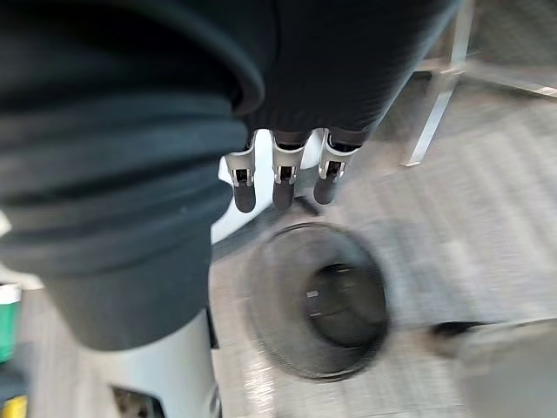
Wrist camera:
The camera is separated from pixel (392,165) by 60.5 centimetres.
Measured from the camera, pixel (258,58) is 5.3 centimetres away.
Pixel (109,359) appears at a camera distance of 6.0 centimetres.
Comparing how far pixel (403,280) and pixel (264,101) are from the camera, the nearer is pixel (264,101).
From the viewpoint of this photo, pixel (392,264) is 55.2 centimetres away.
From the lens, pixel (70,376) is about 85.5 centimetres away.
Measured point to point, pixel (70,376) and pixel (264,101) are 116.2 centimetres apart.
